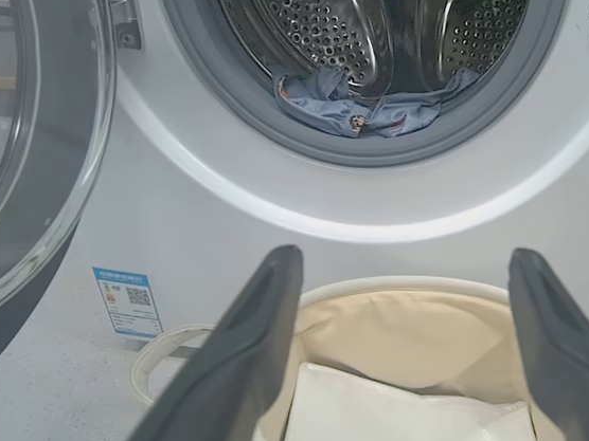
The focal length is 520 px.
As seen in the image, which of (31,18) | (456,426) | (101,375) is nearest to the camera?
(31,18)

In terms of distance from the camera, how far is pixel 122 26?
0.482m

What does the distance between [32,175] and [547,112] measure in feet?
1.294

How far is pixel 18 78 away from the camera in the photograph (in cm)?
38.0

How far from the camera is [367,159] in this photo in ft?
1.624

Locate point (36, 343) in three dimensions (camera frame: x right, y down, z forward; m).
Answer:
(-0.334, 0.163, 0.784)

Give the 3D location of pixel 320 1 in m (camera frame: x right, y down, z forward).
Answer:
(0.038, -0.329, 0.779)

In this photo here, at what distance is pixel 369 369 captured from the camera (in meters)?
0.550

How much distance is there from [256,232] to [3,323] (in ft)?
0.732

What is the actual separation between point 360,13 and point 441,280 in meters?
0.457

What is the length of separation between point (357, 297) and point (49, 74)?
0.313 meters

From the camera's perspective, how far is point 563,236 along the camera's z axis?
45.6cm

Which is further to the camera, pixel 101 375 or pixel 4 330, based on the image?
pixel 101 375

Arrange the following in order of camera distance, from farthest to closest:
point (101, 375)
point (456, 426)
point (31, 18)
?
point (101, 375) > point (456, 426) > point (31, 18)

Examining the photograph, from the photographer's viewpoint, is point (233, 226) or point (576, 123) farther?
point (233, 226)

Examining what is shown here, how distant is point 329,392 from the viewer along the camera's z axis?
522 mm

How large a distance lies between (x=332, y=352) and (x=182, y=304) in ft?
0.679

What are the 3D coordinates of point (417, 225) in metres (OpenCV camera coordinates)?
(0.123, 0.006, 0.514)

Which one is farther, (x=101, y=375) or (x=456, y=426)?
(x=101, y=375)

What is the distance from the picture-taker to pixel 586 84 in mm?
388

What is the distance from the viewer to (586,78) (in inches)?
15.21

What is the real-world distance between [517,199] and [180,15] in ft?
1.106

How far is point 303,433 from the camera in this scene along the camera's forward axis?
0.485 metres
